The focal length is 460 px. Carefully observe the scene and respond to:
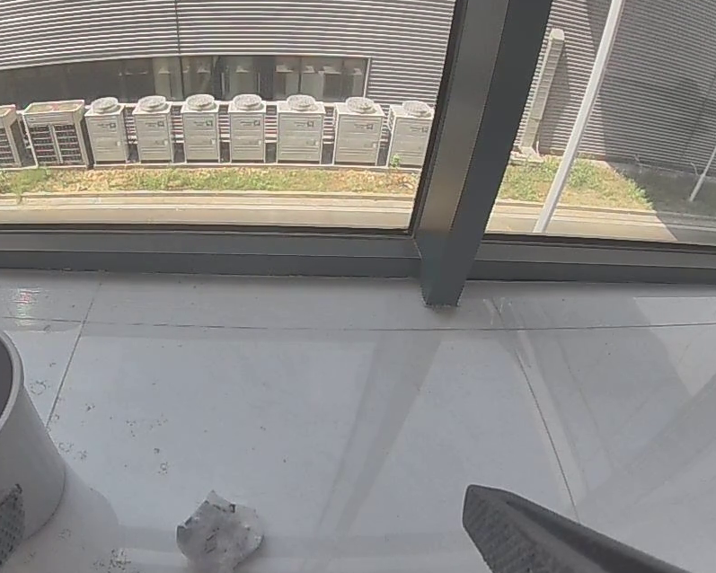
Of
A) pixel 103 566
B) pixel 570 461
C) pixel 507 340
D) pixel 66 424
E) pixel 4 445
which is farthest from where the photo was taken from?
pixel 507 340

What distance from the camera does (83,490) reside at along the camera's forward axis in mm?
541

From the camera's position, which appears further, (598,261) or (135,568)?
(598,261)

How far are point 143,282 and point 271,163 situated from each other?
13.61 inches

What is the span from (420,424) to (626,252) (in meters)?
0.73

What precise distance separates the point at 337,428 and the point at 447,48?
0.65 metres

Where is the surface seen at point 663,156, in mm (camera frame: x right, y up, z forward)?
(703, 279, 977)

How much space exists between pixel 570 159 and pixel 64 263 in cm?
106.9

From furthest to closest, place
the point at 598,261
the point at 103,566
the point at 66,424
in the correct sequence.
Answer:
the point at 598,261 > the point at 66,424 > the point at 103,566

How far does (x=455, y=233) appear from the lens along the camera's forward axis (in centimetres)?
81.6

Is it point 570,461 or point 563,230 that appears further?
point 563,230

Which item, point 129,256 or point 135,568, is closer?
point 135,568

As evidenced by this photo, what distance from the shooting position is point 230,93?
0.75 metres

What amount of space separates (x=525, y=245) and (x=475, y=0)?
552 millimetres

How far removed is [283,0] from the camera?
661mm

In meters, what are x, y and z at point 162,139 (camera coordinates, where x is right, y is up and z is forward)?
(-0.353, 0.273, 0.781)

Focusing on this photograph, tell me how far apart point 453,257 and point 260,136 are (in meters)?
0.41

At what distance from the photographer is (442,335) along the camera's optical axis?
877 mm

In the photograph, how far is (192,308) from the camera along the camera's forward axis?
826 mm

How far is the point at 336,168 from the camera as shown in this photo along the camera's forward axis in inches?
34.76

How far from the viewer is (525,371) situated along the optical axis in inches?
33.26

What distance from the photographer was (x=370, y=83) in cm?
78.3

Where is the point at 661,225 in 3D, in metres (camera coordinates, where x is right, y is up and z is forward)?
(0.773, 0.143, 1.109)
